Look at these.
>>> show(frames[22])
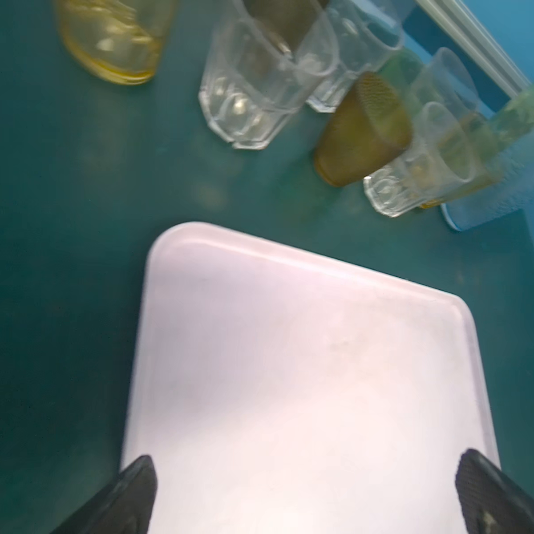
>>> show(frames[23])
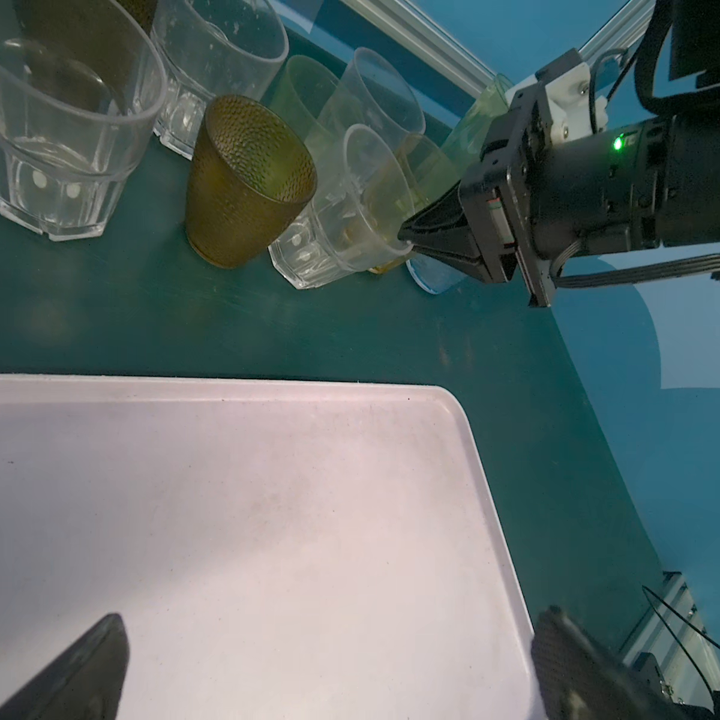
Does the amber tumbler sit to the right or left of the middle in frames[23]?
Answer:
left
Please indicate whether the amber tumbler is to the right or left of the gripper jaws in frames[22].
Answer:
right
